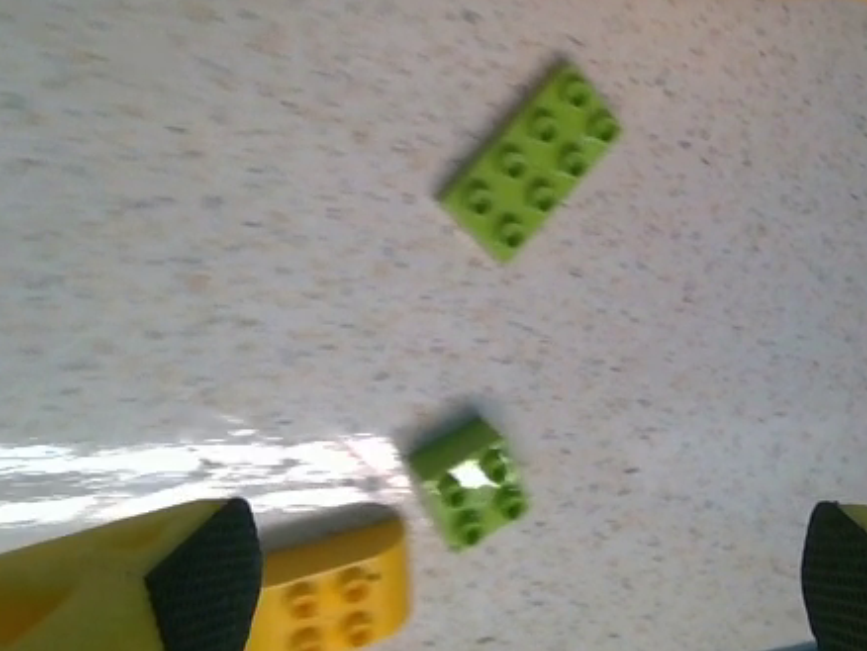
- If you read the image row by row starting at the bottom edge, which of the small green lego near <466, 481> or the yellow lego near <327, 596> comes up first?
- the yellow lego
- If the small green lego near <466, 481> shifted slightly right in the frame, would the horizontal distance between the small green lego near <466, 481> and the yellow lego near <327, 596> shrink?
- no
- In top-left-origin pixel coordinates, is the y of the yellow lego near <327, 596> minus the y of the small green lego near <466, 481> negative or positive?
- positive
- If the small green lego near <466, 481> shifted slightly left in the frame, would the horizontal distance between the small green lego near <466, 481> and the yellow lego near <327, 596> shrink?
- yes
